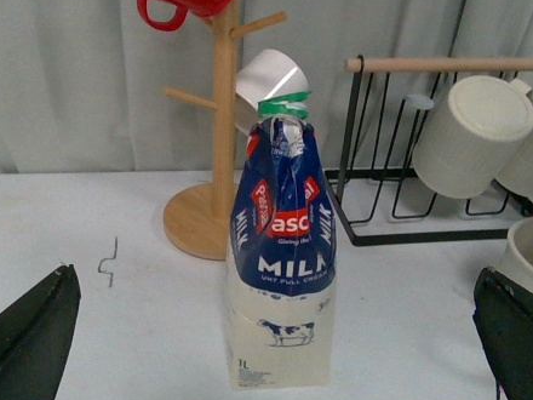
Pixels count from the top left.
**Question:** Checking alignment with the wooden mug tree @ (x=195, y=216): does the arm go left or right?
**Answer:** left

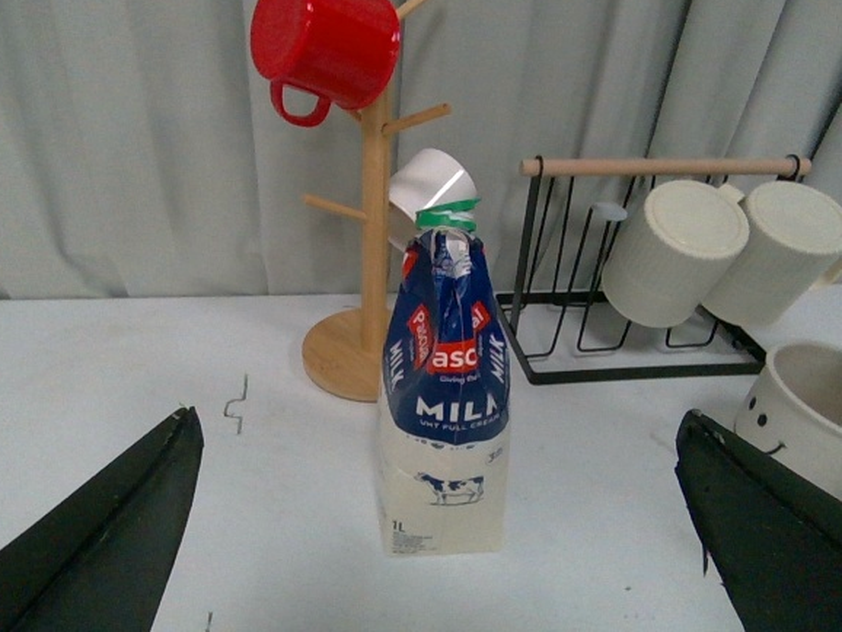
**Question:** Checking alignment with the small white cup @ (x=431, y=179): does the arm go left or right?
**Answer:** right

